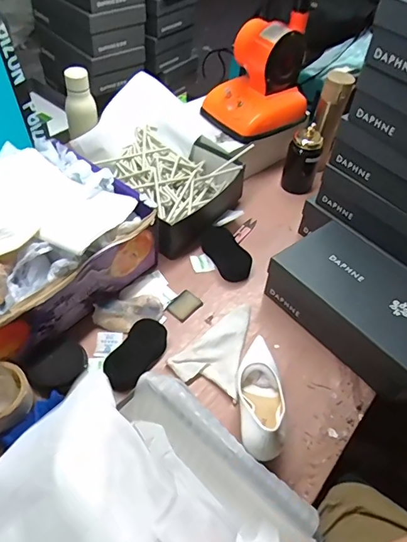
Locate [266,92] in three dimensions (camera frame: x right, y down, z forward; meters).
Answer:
(0.140, -0.397, 0.948)

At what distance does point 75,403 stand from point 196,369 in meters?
0.321

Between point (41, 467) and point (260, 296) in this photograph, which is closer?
point (41, 467)

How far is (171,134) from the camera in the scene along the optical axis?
3.307ft

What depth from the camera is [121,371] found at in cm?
67.1

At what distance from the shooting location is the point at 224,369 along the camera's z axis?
71.3cm

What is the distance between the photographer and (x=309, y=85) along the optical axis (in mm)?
1156

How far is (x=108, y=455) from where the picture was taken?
36.1 centimetres

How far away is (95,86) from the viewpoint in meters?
1.093

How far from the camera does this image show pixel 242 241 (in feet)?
3.041

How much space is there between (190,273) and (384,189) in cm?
38.4

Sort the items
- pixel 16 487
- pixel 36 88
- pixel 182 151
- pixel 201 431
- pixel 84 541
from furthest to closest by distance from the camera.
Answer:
1. pixel 36 88
2. pixel 182 151
3. pixel 201 431
4. pixel 16 487
5. pixel 84 541

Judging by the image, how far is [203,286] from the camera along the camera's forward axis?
0.832 metres

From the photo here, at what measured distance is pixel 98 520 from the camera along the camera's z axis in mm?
324

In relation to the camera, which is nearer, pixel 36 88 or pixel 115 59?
pixel 115 59

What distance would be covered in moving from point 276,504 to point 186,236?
52.4 cm

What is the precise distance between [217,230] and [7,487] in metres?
0.639

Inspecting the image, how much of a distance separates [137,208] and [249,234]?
0.276 meters

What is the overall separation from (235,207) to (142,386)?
50.3 centimetres

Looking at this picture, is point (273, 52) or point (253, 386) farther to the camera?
point (273, 52)

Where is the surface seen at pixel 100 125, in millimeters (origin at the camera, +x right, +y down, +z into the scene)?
(-243, -344, 1004)

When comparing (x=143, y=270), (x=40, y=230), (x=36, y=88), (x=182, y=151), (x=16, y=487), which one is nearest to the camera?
(x=16, y=487)

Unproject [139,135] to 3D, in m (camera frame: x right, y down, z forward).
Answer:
(-0.151, -0.321, 1.008)
